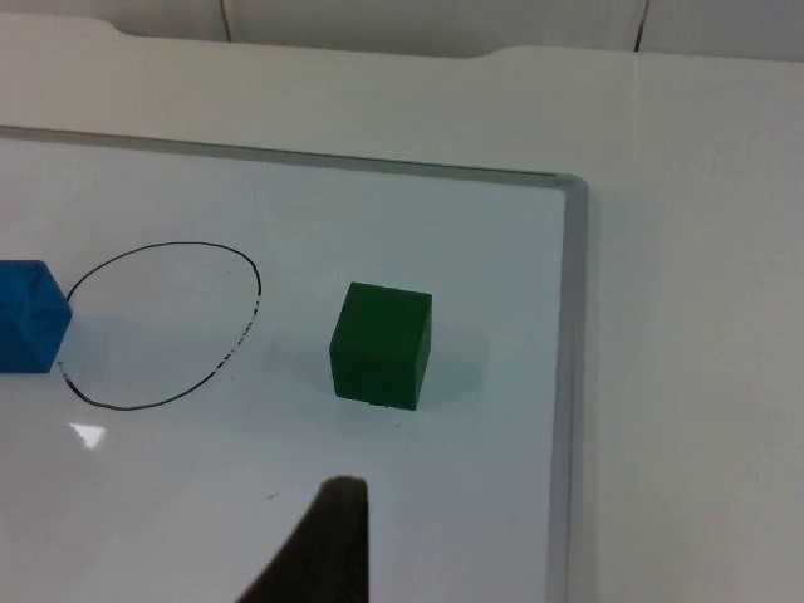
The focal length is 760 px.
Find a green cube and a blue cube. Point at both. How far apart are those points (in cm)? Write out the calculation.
Green cube: pixel (381, 339), depth ≈ 40.8 cm
Blue cube: pixel (34, 308), depth ≈ 44.3 cm
Gap in the image plane ≈ 20.0 cm
Depth gap = 44.3 − 40.8 = 3.5 cm
Straight-line distance = √(gap in the image plane² + depth gap²) = √(20.0² + 3.5²) = 20.3 cm
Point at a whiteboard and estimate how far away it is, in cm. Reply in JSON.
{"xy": [166, 503], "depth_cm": 40.4}
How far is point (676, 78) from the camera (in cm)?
66.1
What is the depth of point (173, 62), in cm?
70.1
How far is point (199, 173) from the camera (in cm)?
58.7
